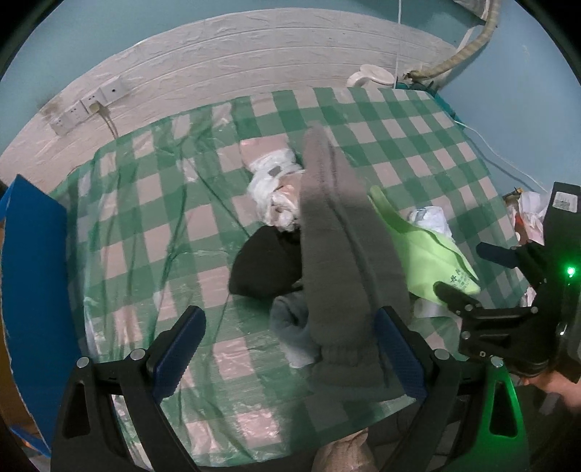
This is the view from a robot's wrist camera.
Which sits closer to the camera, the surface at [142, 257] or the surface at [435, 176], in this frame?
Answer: the surface at [142, 257]
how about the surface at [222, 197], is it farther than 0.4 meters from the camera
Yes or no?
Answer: no
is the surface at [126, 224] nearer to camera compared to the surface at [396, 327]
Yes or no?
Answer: no
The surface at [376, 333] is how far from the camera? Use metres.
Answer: 0.10 meters
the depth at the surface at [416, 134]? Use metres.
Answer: 0.27 meters
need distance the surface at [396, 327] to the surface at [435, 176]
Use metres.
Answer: 0.26 meters
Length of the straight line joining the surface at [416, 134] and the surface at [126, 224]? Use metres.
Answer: 0.40 meters
